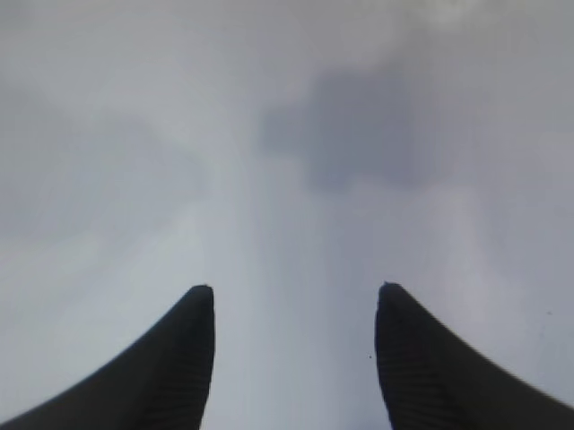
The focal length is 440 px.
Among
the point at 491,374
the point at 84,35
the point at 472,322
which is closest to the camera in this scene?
the point at 491,374

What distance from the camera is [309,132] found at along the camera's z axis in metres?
0.238

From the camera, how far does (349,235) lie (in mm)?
243

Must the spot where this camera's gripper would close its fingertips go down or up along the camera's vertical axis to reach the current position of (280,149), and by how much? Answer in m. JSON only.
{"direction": "up", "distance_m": 0.060}

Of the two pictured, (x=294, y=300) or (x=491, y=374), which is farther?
(x=294, y=300)

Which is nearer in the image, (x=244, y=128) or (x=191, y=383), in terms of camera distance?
(x=191, y=383)

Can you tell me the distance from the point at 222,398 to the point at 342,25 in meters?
0.212

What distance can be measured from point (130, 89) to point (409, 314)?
0.191 meters

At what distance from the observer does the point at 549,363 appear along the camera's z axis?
0.254m

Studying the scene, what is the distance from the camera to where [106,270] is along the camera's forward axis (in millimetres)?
236

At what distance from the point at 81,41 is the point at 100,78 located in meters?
0.021

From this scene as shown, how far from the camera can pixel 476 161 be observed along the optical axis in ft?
0.804

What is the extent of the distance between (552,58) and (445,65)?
6.0 centimetres

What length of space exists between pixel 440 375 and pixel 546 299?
0.703ft

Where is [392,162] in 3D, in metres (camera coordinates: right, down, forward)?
(0.058, -0.021, 0.242)

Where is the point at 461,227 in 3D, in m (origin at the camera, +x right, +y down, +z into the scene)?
(0.097, 0.015, 0.246)

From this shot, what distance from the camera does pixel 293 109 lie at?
9.34 inches

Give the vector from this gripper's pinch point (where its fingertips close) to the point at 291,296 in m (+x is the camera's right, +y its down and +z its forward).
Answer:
(0.000, 0.021, 0.122)

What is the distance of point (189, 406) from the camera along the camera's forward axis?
9.5 centimetres

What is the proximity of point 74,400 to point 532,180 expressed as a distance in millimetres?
250

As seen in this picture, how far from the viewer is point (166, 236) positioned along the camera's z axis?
0.776 ft

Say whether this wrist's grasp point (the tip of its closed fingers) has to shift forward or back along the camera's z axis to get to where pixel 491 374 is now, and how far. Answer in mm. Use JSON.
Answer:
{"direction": "back", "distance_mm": 44}

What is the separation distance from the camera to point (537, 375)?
25.4 centimetres

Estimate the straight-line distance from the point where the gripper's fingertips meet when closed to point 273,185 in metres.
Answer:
0.125

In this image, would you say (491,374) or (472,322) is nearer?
(491,374)

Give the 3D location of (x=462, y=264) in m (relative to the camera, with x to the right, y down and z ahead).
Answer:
(0.098, 0.036, 0.247)

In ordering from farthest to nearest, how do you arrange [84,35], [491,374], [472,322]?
[472,322], [84,35], [491,374]
